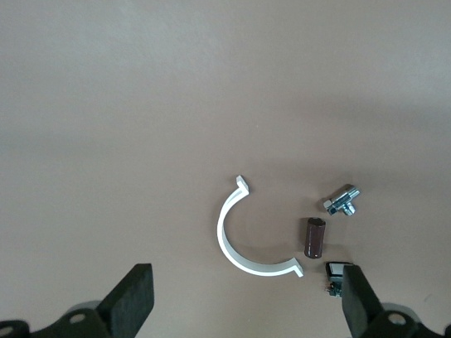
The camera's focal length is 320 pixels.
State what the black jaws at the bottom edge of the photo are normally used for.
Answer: Gripping and picking up objects
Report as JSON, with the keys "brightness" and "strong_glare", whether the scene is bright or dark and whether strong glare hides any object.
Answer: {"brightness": "bright", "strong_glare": false}
The small black switch at pixel 335,271: how far in front of the fingers, along the direction the hand points?
Answer: 361 mm
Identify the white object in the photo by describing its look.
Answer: It is a thin, curved white piece shaped like an open arc, with small notched ends.
State the lateral offset of the small black switch at pixel 335,271 with respect to the gripper tips.
Answer: Right 123 mm
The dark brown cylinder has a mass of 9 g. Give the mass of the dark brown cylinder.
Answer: The dark brown cylinder has a mass of 9 g.
Can you confirm the brown cylinder at pixel 315,238 lies to the right of the end effector?
Answer: Yes
how much to nudge the hand left or right for the spot at pixel 341,201
Answer: Right 126 mm
